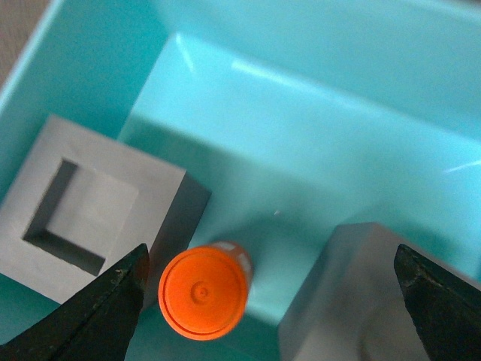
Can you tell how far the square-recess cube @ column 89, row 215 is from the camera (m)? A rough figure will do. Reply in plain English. The square-recess cube @ column 89, row 215 appears at a camera distance of 0.17 meters.
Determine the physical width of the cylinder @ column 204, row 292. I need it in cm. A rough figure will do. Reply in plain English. Width-wise, the cylinder @ column 204, row 292 comes in at 5 centimeters.
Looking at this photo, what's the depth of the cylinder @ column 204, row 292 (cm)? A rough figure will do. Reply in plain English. The depth of the cylinder @ column 204, row 292 is 15 centimeters.
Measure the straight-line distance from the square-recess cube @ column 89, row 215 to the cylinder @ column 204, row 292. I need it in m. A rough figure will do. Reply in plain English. Going straight from the square-recess cube @ column 89, row 215 to the cylinder @ column 204, row 292 covers 0.08 meters.
